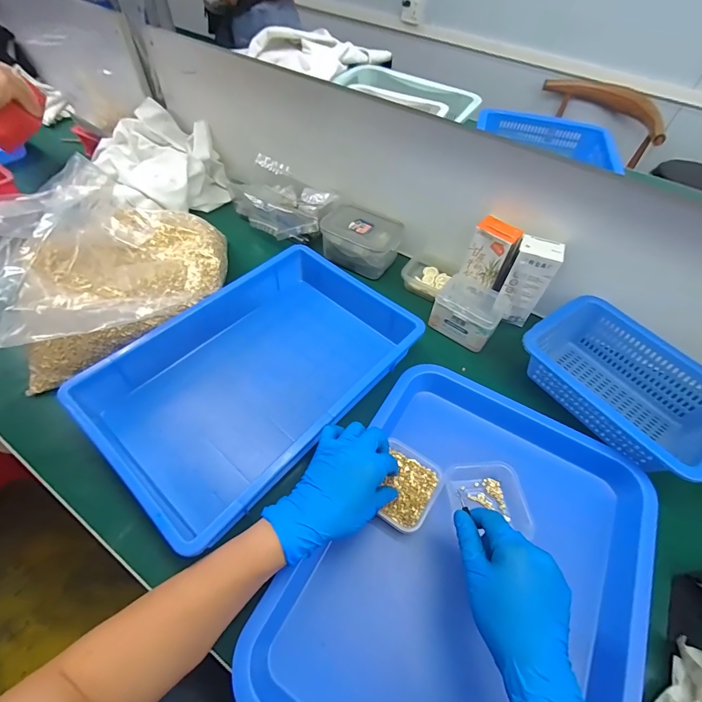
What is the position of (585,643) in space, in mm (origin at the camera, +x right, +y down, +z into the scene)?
(220, 274, 339)

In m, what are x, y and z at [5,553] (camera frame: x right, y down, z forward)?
(-0.977, 0.574, 1.031)

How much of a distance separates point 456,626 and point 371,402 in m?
0.249

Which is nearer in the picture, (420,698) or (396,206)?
(420,698)

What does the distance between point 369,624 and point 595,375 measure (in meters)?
0.433

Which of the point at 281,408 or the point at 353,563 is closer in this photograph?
the point at 353,563

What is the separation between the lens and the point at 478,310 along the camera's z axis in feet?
1.891

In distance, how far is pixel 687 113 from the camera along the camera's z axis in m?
1.344

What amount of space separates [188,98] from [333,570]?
0.827 meters

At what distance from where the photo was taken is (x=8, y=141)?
671mm

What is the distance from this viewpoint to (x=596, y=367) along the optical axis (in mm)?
525

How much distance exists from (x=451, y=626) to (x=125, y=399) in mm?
446

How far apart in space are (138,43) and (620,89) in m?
1.550

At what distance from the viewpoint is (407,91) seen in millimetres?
888

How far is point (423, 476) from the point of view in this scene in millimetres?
403

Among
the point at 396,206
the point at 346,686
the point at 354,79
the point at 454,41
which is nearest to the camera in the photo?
the point at 346,686

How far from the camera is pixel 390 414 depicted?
437 millimetres

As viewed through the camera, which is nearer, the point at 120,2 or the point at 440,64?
the point at 120,2

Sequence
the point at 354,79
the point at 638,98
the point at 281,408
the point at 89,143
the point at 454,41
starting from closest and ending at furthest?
the point at 281,408
the point at 89,143
the point at 354,79
the point at 638,98
the point at 454,41

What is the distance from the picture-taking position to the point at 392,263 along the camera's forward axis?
0.631m

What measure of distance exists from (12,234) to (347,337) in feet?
1.456

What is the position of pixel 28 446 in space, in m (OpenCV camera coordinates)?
(-0.380, 0.113, 0.433)

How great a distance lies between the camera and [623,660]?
0.307 m
